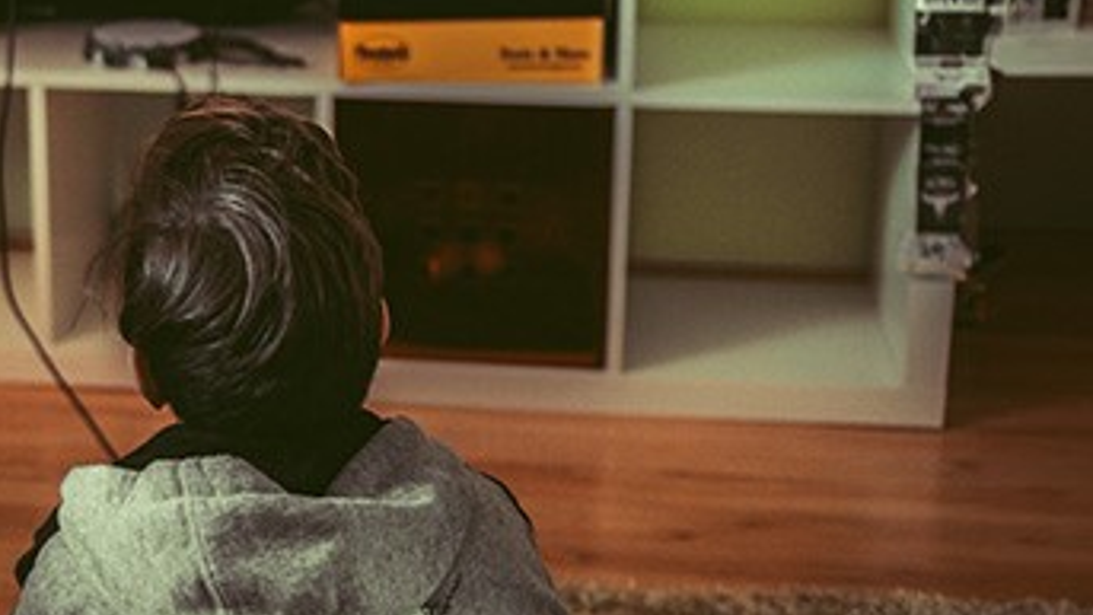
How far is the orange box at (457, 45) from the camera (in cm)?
265.4
